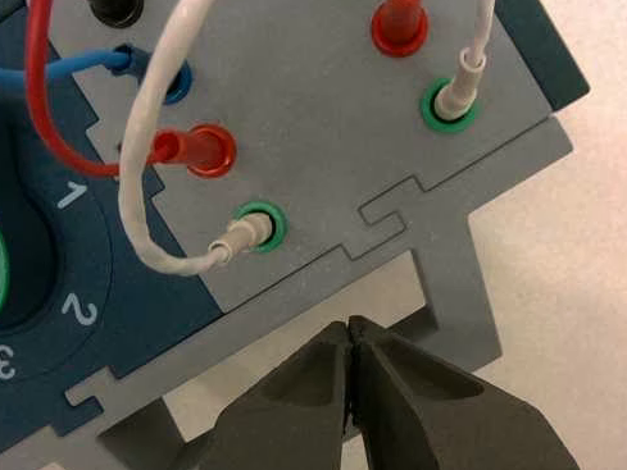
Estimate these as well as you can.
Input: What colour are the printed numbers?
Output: White
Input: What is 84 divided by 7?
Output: 12
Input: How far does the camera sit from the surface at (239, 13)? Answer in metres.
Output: 0.137 metres
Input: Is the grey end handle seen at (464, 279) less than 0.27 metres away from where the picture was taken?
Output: Yep
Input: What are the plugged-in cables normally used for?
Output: Making electrical connections
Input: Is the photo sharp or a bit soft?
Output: A bit soft
